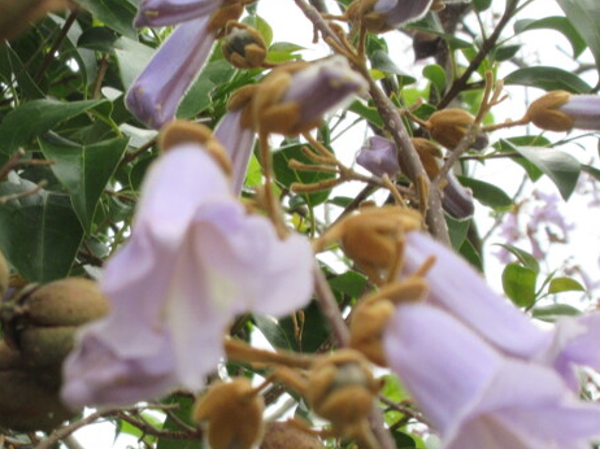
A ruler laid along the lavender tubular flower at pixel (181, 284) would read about 6.3 cm.
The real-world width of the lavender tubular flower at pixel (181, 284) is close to 4.3 cm.
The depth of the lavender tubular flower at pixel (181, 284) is 45.3 cm.
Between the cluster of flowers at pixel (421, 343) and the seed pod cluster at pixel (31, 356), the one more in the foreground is the cluster of flowers.
